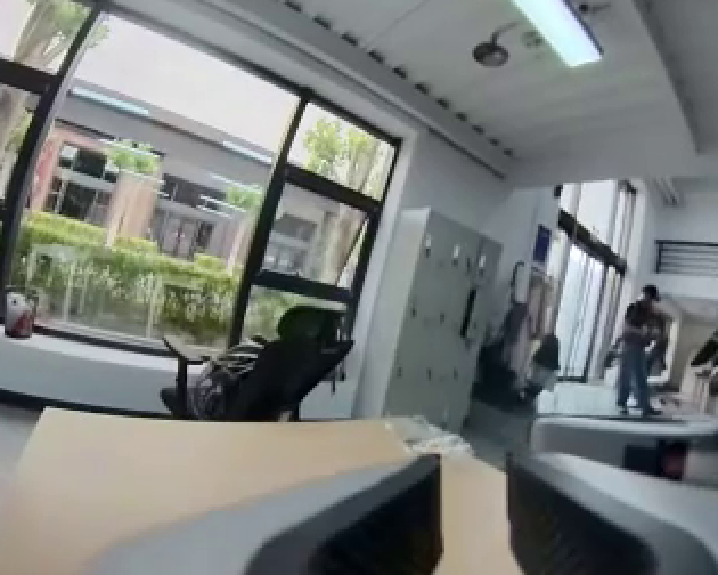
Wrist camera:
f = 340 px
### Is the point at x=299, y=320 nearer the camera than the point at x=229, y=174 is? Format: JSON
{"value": true}

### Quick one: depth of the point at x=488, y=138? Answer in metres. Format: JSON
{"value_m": 2.87}

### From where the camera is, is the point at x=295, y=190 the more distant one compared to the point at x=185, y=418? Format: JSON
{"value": true}

